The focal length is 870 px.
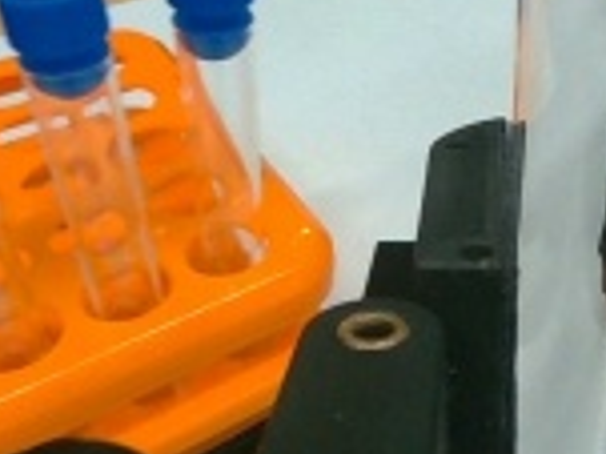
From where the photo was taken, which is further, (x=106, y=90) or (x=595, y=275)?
(x=106, y=90)

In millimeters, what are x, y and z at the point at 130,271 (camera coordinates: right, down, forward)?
(-33, 8, 183)

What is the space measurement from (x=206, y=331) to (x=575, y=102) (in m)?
0.132

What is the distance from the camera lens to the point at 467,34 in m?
0.352

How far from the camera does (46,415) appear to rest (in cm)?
18.0

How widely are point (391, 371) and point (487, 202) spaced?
0.023 meters

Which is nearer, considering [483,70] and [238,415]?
[238,415]

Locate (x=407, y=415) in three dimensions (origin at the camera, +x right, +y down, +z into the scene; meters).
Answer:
(0.008, 0.013, 0.063)

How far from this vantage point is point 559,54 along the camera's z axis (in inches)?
2.54

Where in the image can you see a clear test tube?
(575, 182)

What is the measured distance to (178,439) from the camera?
20.1 centimetres

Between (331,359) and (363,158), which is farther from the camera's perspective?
(363,158)

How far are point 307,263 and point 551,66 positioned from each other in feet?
0.436

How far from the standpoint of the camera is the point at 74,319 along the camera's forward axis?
0.189m

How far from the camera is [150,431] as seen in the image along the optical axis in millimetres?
198

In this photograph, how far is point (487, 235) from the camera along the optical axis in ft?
0.258

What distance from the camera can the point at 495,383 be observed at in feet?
0.262
